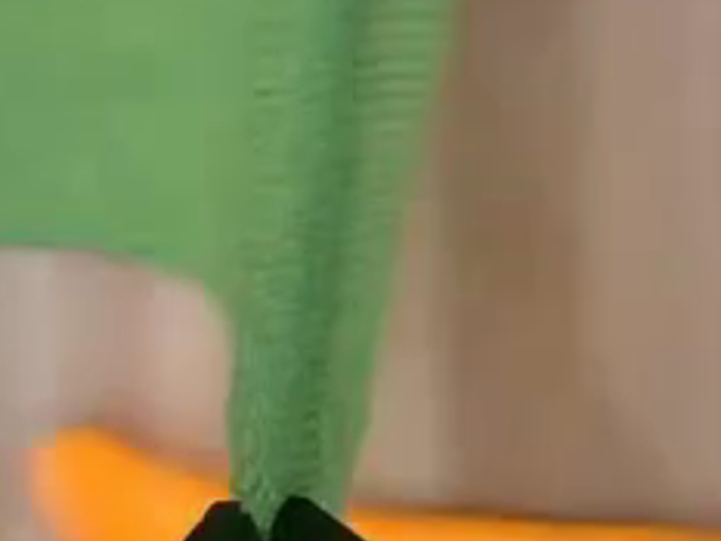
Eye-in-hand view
**Question:** How far off is pixel 676,41 from whoever took this picture?
**Answer:** The distance from the camera to pixel 676,41 is 0.330m.

**Question:** How far off is pixel 459,536 from whoever took this picture?
**Answer:** The distance from the camera to pixel 459,536 is 0.305m.

**Question:** How far off is pixel 168,307 from whoever took this picture?
**Answer:** The distance from the camera to pixel 168,307 is 0.305m.

**Question:** How far off is pixel 669,381 from whoever took this picture?
**Answer:** The distance from the camera to pixel 669,381 is 0.326m.

**Question:** How far off is pixel 431,366 from whoever took this picture?
**Answer:** The distance from the camera to pixel 431,366 is 0.316m.

**Question:** How far off is pixel 168,496 from whoever took this picture?
**Answer:** The distance from the camera to pixel 168,496 is 0.287m.

**Question:** Depth to pixel 697,202, please.
**Answer:** Pixel 697,202 appears at a camera distance of 0.329m.

**Question:** What is the distance between pixel 697,202 and pixel 168,307, measured point to point?
**Answer:** Pixel 697,202 and pixel 168,307 sit about 0.163m from each other.

